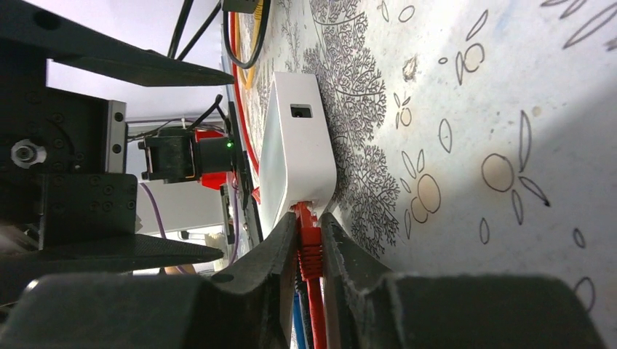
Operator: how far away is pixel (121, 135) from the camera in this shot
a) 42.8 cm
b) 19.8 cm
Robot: b
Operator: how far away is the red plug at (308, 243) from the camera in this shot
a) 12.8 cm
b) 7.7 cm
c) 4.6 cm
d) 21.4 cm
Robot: a
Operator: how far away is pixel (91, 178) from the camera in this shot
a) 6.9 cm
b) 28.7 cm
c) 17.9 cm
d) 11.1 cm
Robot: c
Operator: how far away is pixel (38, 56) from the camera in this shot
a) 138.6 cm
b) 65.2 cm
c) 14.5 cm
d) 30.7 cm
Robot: c
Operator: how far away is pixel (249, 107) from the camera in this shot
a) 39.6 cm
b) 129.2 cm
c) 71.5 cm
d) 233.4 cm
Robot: a
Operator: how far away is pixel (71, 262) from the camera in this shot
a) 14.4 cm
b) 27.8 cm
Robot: a
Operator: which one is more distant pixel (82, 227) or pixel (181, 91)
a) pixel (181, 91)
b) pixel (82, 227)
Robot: a
